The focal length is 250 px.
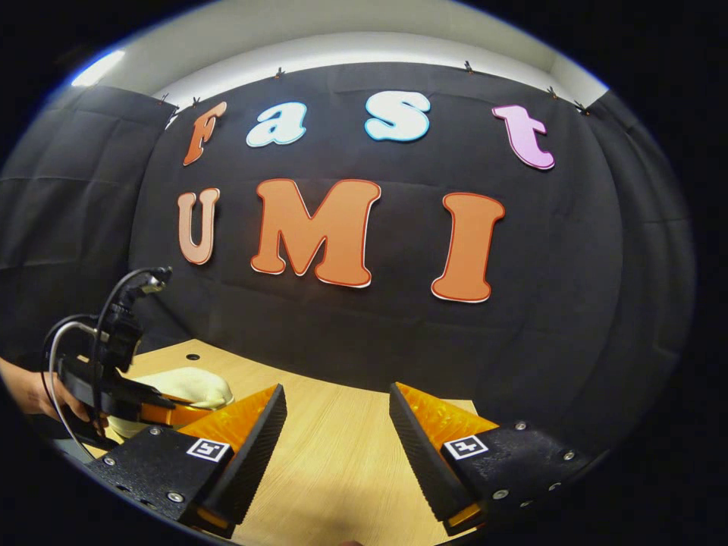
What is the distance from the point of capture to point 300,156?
0.60 metres

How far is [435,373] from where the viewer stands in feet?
2.01

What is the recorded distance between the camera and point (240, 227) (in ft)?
2.18

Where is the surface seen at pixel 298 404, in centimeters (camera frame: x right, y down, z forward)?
(-16.5, 40.2, 54.7)

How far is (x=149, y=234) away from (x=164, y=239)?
0.16 m

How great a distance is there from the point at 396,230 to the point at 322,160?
298 mm

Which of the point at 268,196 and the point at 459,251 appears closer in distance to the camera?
the point at 459,251

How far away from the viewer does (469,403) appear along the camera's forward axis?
23.27 inches

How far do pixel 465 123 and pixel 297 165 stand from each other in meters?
0.50

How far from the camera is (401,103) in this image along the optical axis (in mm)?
528

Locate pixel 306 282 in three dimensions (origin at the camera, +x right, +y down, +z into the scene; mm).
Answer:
(-154, 29, 643)

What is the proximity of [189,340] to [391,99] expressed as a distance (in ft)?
3.97

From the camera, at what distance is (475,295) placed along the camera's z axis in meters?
0.56

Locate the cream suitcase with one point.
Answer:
[186,385]

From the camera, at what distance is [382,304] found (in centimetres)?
61.0

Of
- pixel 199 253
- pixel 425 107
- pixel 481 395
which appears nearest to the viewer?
pixel 425 107

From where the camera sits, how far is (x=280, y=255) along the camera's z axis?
647 mm

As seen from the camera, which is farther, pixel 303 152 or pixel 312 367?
pixel 312 367
